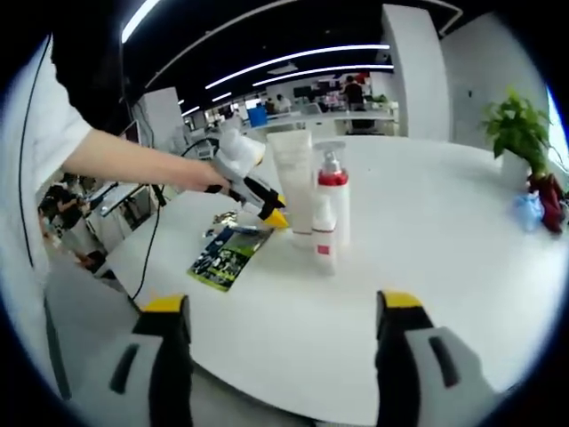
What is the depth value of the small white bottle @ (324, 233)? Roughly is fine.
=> 21 centimeters
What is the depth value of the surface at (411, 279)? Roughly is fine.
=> 20 centimeters
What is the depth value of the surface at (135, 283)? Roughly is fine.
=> 29 centimeters
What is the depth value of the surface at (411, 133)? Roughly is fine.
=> 195 centimeters
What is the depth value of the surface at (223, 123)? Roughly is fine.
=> 296 centimeters
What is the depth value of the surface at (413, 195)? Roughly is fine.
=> 37 centimeters
